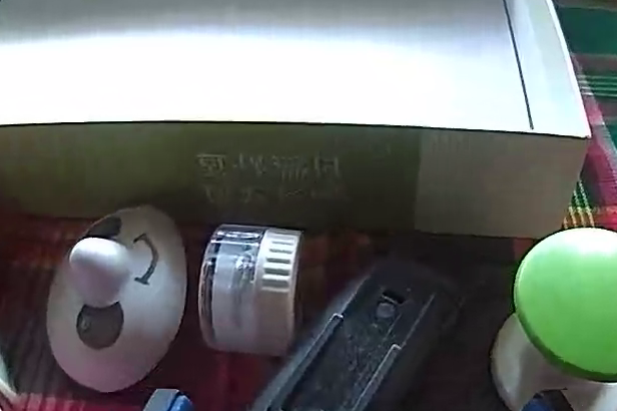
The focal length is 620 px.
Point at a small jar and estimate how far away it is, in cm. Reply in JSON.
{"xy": [247, 266], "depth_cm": 11.9}
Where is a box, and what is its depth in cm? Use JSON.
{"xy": [286, 58], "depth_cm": 20.3}
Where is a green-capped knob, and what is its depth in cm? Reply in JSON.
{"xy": [593, 298], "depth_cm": 10.8}
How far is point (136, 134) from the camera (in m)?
0.132
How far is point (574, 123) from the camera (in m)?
0.133
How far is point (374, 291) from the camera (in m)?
0.122
